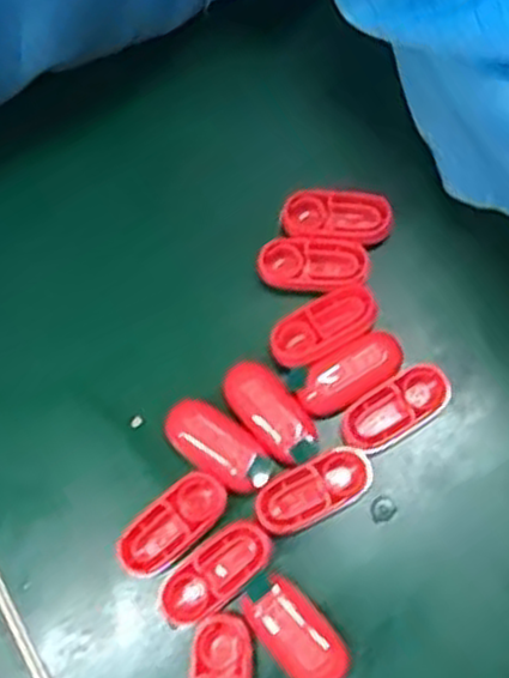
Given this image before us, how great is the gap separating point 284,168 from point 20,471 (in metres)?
0.127

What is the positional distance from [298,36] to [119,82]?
0.064 metres

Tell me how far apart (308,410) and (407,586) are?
5.7 centimetres

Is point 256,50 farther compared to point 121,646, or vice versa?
point 256,50

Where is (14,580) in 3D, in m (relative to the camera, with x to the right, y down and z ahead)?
(-0.068, 0.069, 0.258)

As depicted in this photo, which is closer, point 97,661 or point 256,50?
point 97,661

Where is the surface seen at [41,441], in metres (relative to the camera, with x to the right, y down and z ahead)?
(-0.065, 0.031, 0.269)

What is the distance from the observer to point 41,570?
10.19 inches

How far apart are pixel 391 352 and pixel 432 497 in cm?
4.4

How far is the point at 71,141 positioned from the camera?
28.9 centimetres

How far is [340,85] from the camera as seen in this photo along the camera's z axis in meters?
0.275

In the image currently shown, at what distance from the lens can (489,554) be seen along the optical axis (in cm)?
24.6

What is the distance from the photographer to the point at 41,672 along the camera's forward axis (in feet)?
0.819

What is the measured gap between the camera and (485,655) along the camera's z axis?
24.0 cm

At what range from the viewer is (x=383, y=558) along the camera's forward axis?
0.250 meters

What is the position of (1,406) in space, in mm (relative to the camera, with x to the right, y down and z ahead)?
(-77, 20, 272)

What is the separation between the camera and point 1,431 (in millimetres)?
269

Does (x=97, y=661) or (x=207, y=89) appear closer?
(x=97, y=661)

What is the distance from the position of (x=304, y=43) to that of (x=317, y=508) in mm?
149

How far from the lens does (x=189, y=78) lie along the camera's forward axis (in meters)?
0.286

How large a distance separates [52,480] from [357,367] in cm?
9.8
